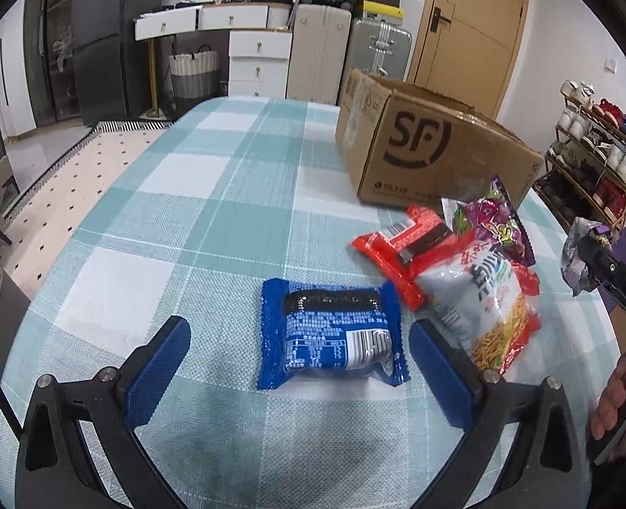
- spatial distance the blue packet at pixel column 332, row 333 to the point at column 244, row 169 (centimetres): 23.8
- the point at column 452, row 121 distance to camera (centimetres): 20.6
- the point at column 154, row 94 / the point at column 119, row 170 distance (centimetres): 108.6
